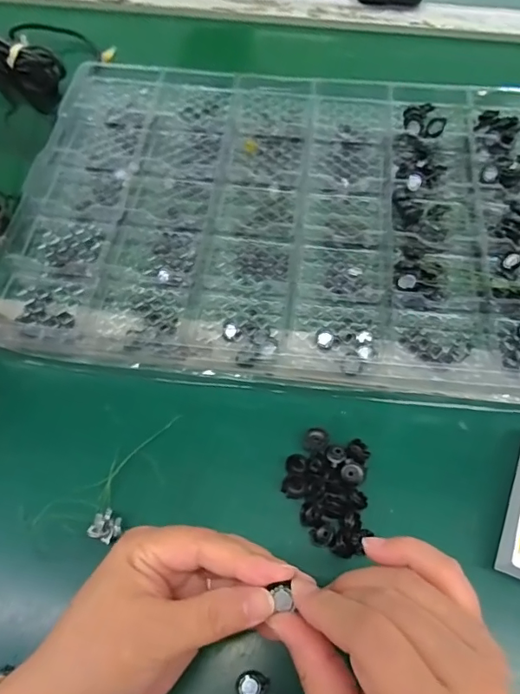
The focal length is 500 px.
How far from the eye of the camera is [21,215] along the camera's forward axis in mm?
412

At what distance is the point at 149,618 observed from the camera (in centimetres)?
19.1

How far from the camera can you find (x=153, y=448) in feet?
1.09

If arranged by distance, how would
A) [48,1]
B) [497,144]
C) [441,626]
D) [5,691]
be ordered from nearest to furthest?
[441,626] < [5,691] < [497,144] < [48,1]

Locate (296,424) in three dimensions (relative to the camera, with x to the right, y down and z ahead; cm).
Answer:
(2.6, 5.6, 34.3)

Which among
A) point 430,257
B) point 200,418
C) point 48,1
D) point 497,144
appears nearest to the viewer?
point 200,418

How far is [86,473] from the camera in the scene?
0.32 m

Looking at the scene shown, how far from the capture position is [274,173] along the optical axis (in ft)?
1.54

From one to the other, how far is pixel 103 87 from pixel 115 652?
0.51m

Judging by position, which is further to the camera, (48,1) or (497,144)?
(48,1)

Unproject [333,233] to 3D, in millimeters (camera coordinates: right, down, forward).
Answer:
(60, -88, 415)

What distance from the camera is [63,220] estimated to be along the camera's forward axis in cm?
42.7

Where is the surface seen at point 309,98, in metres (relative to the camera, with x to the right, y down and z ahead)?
(0.047, -0.225, 0.494)

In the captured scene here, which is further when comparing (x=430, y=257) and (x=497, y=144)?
(x=497, y=144)

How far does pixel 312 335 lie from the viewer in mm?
364

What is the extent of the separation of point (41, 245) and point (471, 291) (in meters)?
0.33

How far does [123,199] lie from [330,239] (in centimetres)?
17.6

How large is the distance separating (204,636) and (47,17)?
2.368 feet

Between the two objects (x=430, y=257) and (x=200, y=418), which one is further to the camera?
(x=430, y=257)

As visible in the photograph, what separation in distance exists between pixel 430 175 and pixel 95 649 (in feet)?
1.38

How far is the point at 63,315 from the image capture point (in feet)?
1.23

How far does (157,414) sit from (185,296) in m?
0.09

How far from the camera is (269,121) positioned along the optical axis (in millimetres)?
499
